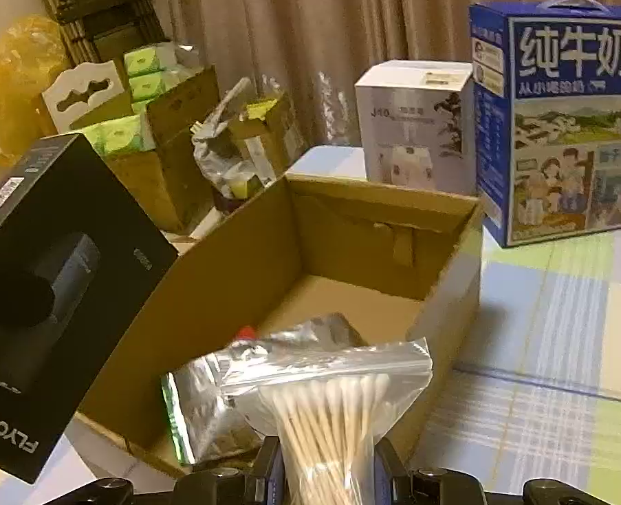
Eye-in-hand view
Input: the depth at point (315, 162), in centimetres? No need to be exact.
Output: The depth is 87 centimetres.
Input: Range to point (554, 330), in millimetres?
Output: That's 464 millimetres.
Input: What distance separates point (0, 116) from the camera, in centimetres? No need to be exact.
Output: Looks like 136 centimetres.
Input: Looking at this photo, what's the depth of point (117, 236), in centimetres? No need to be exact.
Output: Somewhere near 20 centimetres.
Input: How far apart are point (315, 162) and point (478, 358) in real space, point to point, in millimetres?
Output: ~507 millimetres
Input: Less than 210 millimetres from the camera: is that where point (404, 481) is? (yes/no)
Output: yes
